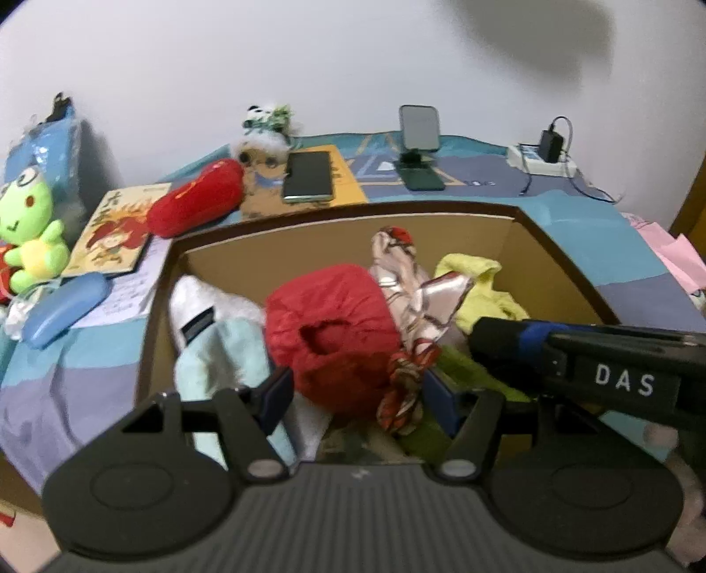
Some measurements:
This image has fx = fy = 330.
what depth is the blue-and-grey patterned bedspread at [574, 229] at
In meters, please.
0.456

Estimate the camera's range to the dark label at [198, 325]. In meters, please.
0.170

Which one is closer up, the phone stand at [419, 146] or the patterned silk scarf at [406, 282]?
patterned silk scarf

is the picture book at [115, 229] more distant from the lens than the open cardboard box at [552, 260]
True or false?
True

